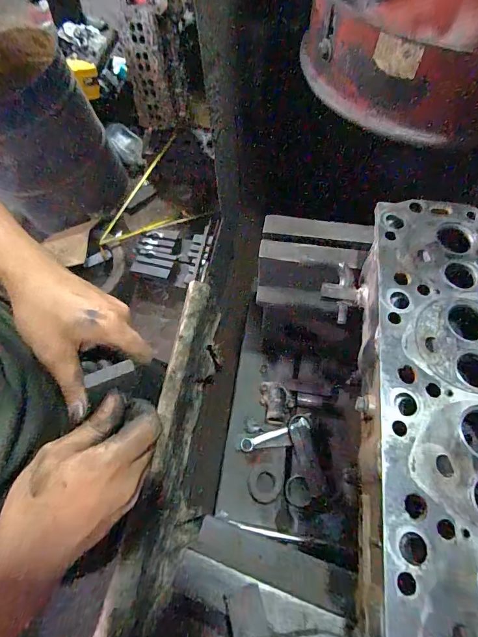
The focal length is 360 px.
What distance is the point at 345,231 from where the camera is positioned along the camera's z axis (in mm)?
518

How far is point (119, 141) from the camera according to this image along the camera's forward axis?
6.266 feet

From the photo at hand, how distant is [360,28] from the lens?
1.265 feet

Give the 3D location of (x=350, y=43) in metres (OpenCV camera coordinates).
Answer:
(0.136, -0.336, 0.402)

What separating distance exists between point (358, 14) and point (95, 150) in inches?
66.10

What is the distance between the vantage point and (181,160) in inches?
71.86

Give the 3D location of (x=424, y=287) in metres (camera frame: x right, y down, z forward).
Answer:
(0.189, -0.035, 0.369)

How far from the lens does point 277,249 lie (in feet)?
1.696

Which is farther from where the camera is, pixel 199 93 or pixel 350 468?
pixel 199 93

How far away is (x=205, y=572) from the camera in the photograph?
0.367 m

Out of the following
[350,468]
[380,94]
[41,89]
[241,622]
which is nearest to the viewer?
[241,622]

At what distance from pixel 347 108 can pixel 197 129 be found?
5.041ft

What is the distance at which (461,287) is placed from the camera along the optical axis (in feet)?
1.214

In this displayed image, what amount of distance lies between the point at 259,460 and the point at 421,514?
486 mm

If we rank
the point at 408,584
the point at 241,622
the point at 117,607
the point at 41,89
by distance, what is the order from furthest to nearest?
the point at 41,89 > the point at 117,607 > the point at 241,622 > the point at 408,584

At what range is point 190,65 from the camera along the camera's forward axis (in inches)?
60.31

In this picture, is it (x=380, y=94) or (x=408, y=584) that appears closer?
(x=408, y=584)

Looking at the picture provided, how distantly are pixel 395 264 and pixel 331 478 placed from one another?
1.577 ft

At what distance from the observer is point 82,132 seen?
1688mm

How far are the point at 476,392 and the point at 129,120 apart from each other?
2.062 m

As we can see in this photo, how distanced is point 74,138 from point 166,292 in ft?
3.004

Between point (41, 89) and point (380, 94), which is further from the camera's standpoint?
point (41, 89)

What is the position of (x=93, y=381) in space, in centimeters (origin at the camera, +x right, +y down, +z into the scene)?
(-11.1, 4.5, 28.6)
